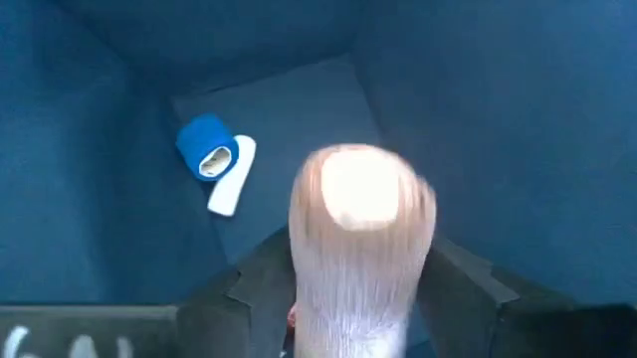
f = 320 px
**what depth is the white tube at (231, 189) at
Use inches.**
11.7 inches.

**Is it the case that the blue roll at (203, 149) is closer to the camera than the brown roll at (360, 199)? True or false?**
False.

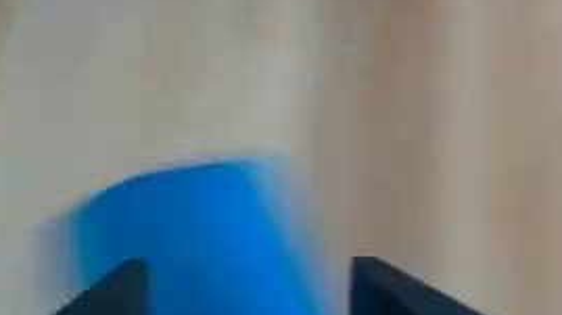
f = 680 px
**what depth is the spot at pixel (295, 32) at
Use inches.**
8.1 inches.

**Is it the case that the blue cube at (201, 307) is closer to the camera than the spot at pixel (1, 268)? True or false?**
True.

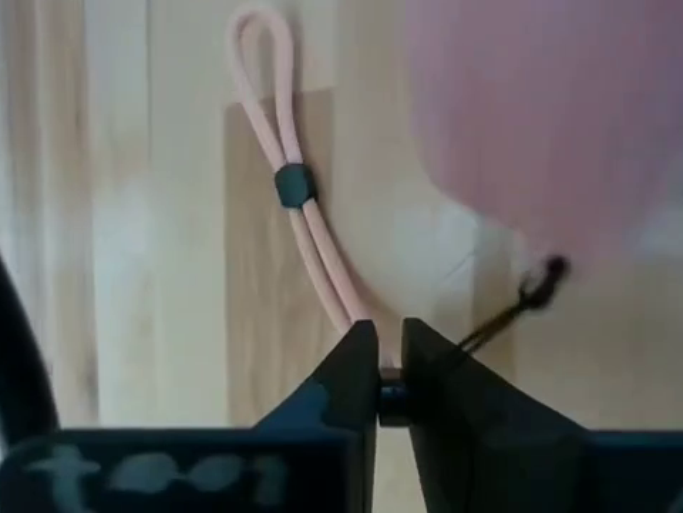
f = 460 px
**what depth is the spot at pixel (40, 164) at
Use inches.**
9.4 inches.

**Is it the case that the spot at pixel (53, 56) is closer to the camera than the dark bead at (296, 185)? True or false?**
False.

